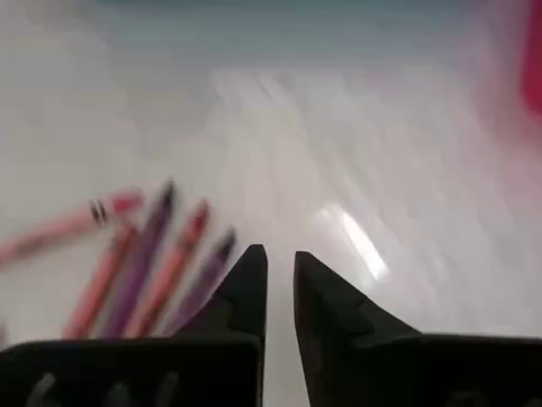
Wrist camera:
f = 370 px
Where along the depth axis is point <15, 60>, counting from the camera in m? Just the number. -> 0.214
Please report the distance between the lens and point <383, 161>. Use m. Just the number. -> 0.173
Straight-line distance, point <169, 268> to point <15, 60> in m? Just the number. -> 0.170
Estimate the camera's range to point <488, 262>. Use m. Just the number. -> 0.152
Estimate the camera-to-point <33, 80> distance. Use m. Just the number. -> 0.208
